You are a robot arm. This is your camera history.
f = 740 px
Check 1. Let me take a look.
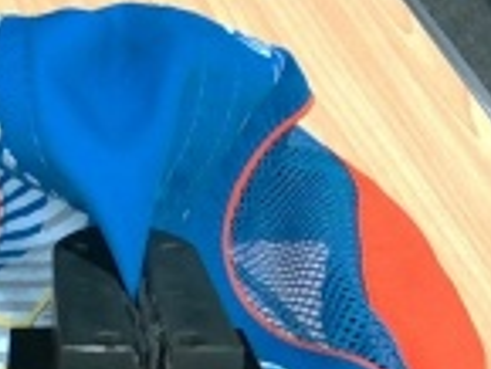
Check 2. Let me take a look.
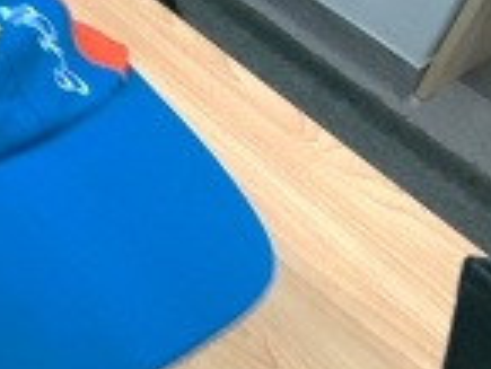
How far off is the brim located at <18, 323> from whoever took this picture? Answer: 15.2 cm
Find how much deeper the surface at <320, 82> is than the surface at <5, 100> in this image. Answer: 149.1 cm
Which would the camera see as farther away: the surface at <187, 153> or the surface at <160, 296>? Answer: The surface at <187, 153>
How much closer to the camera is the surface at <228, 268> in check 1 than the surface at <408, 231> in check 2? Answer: 42.3 cm
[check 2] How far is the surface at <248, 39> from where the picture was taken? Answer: 173.4 cm
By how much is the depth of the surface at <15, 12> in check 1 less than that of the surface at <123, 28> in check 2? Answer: 17.1 cm
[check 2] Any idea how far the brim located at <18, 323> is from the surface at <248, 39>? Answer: 162.2 cm
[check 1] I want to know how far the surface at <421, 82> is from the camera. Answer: 53.2 cm
